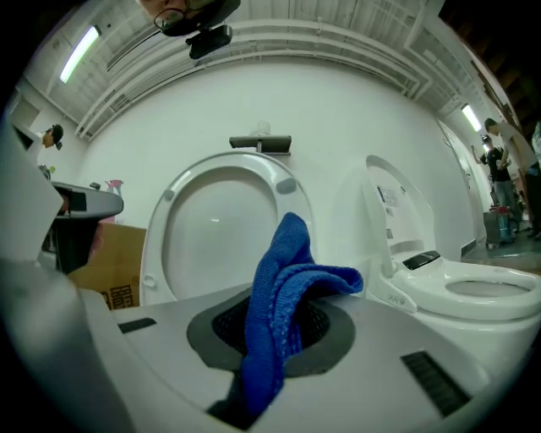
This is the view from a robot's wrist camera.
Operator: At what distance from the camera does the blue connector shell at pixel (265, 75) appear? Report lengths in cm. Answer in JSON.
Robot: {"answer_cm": null}
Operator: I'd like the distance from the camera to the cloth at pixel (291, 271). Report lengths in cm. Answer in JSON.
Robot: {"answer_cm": 8.2}
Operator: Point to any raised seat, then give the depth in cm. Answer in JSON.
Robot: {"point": [283, 199], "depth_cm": 23.8}
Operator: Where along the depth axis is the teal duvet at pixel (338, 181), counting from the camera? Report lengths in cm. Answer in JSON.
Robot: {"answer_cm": null}
